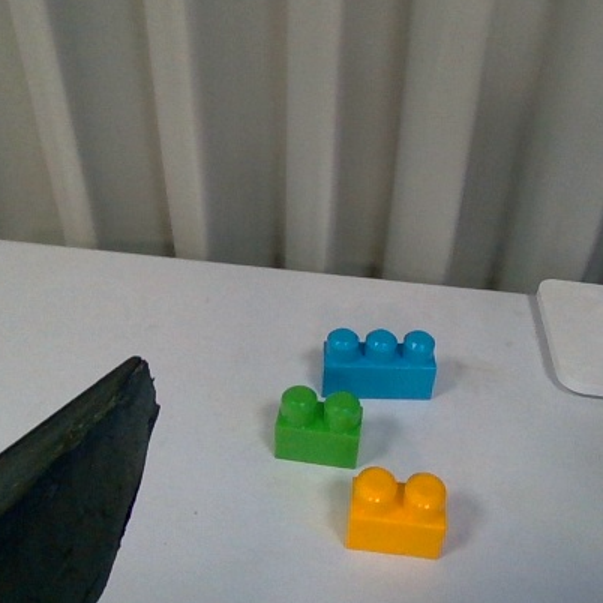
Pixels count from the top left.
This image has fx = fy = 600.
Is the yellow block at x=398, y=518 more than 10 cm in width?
nope
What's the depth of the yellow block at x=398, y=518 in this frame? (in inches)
Looking through the camera, the yellow block at x=398, y=518 is about 15.0 in away.
